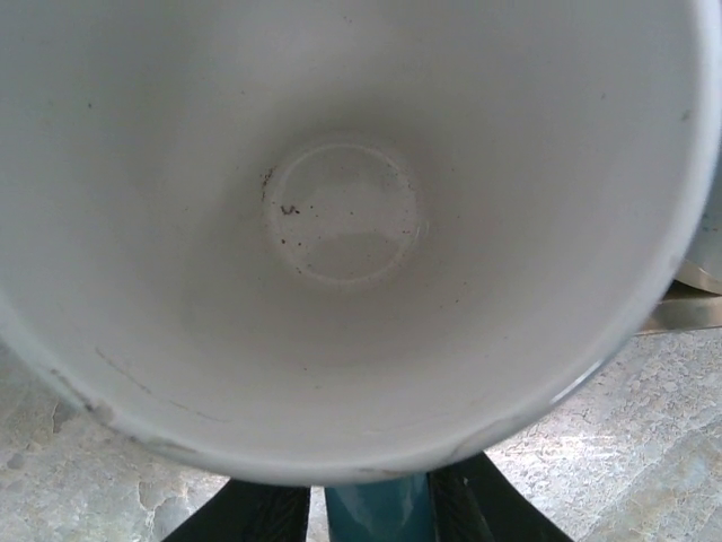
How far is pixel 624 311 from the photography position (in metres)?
0.044

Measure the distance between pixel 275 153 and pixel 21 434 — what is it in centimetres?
12.1

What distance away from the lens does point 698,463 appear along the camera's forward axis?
0.149 metres

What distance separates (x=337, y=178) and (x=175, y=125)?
0.061 meters

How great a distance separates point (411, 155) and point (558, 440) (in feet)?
0.348

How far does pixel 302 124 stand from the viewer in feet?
0.428

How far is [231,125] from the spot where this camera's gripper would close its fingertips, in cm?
7.7

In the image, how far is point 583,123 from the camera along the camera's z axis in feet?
0.202

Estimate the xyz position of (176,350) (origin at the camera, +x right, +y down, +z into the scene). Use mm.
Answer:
(-25, 10, 59)

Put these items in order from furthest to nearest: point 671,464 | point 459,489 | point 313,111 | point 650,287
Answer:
1. point 671,464
2. point 313,111
3. point 459,489
4. point 650,287

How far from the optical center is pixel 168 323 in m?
0.064

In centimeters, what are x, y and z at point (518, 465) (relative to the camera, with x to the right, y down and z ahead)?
(5.3, 6.4, 14.6)

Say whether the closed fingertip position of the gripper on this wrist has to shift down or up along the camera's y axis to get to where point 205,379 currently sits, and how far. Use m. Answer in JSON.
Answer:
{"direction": "up", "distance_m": 0.019}

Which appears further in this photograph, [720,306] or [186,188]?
[720,306]

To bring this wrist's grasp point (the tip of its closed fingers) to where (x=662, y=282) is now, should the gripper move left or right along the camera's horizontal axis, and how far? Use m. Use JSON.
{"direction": "right", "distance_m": 0.029}

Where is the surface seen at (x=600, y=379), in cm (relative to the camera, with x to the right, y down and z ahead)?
(8.1, 3.6, 14.8)

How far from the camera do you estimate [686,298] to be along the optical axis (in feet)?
0.454

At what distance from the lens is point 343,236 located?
0.145 metres

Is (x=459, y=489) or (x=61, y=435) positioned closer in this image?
(x=459, y=489)

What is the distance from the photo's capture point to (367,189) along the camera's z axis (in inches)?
5.68

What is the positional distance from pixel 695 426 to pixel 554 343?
0.474ft

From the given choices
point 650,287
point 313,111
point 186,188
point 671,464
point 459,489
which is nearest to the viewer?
point 650,287

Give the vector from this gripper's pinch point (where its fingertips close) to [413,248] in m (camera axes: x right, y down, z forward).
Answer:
(0.016, -0.041, 0.047)

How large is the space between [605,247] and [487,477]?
0.119 ft

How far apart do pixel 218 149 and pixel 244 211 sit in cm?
2.0

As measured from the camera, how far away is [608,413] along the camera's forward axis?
5.82 inches

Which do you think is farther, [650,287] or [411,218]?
[411,218]
